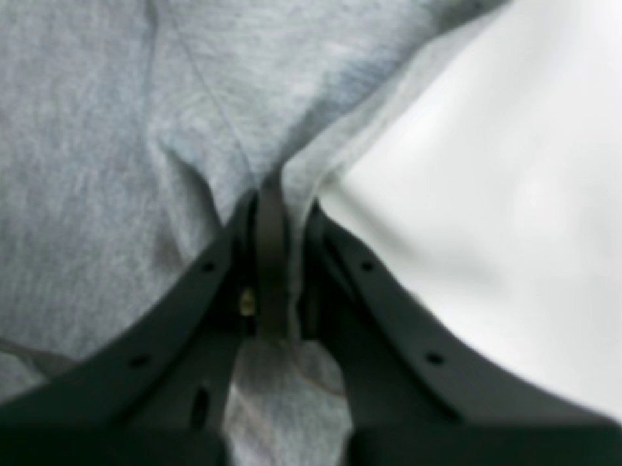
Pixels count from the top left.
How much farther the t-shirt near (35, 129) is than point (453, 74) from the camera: 2.4 cm.
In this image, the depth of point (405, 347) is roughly 6.2 cm.
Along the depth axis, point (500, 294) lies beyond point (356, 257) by 2.8 cm.
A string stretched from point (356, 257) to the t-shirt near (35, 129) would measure 13.8 cm.
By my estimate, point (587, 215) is 11.0 cm from the camera.
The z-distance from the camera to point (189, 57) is 12.3 cm.
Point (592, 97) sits 10.8 cm from the camera.
